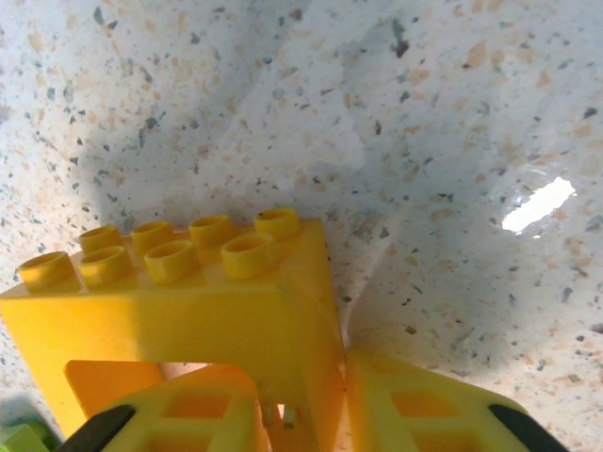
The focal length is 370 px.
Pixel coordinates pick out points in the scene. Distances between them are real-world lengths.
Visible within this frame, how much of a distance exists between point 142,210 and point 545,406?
0.368ft

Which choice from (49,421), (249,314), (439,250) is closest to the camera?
(249,314)

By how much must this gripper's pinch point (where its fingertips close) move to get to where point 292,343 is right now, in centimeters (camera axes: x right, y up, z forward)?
(-0.3, 1.6, -3.1)

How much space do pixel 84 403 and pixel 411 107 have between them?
0.315 ft

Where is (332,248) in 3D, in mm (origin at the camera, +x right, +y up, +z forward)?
(7, -4, 87)

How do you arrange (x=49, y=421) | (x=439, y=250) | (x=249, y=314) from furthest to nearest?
(x=49, y=421) → (x=439, y=250) → (x=249, y=314)

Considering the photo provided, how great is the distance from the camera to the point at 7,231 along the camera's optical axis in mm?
113

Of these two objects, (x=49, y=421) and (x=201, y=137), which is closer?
(x=201, y=137)

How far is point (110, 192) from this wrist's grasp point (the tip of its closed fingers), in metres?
0.069

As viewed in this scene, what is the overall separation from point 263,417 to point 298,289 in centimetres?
2.7

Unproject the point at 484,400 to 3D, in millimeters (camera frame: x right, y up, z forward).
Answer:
(32, -30, 64)

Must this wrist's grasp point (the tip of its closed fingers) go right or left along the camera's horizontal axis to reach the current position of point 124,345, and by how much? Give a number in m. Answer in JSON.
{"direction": "left", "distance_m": 0.036}

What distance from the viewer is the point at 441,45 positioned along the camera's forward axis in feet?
0.219

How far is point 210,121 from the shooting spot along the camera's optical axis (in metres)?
0.083

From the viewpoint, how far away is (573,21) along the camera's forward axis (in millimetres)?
61

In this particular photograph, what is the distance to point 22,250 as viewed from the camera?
0.115 m

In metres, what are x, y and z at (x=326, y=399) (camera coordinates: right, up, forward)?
(0.005, -0.036, 0.077)

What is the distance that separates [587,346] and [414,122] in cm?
6.2

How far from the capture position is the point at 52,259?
77 mm

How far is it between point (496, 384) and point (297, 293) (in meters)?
0.061

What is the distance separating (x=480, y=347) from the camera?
8.7 cm

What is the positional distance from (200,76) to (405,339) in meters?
0.078

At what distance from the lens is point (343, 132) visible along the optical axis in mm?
77

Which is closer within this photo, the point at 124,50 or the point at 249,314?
the point at 249,314

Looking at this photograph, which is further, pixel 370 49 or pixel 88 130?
pixel 88 130

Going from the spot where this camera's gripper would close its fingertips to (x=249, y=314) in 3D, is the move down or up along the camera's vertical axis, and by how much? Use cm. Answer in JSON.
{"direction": "up", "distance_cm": 2.1}

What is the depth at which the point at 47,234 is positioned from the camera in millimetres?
109
